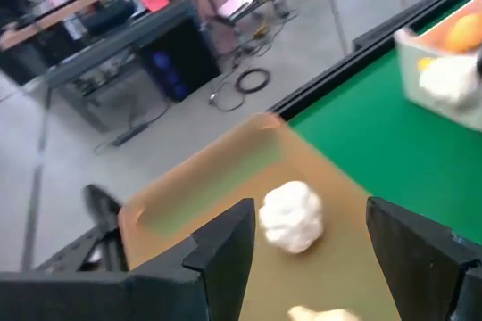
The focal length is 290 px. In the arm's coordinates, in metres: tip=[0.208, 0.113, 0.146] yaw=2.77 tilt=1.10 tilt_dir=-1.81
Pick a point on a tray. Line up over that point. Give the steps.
Tray: at (338, 236)
Spot straight below the gripper: (348, 319)
Offset right in the image ≈ 0.002 m
Offset up in the image ≈ 0.071 m
Image right, in the arm's axes = (cos(yaw), sin(yaw)) = (cos(2.77), sin(2.77)) = (-0.932, 0.363)
Image up, in the arm's axes = (-sin(yaw), cos(yaw)) = (-0.363, -0.932)
Move = offset right × image right + offset up × image up = 0.002 × (-0.932, 0.363) + 0.071 × (-0.363, -0.932) = (-0.028, -0.065) m
Goal = tip + move = (0.208, 0.113) + (-0.028, -0.065) = (0.180, 0.048) m
Length of the move = √((-0.028)² + (-0.065)²) = 0.071 m
Already lined up (within 0.02 m)? 0.071 ≥ 0.02, so no
